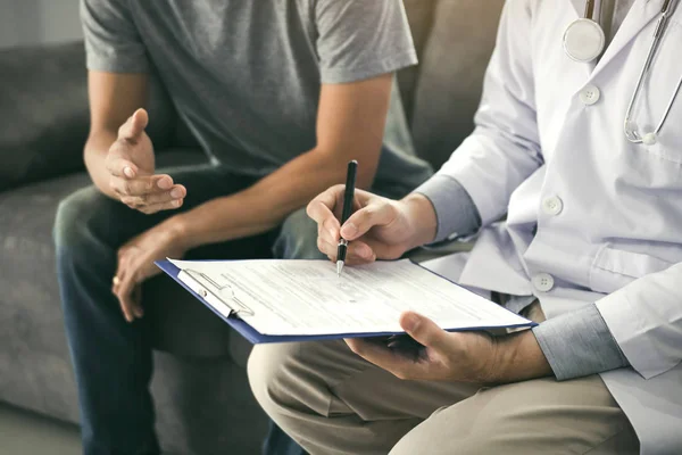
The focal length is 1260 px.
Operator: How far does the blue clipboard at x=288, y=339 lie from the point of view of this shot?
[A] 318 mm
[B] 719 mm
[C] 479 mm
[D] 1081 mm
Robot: D
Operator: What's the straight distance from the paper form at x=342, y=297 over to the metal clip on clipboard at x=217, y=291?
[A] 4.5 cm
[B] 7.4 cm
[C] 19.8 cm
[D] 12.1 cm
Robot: D
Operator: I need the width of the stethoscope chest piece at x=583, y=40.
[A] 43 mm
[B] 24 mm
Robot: A
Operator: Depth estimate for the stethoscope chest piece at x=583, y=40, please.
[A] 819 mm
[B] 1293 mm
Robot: B
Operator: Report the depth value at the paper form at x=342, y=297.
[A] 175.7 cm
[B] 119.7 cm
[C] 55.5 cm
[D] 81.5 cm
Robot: B
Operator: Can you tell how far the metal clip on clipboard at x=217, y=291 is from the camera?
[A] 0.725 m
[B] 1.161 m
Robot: B
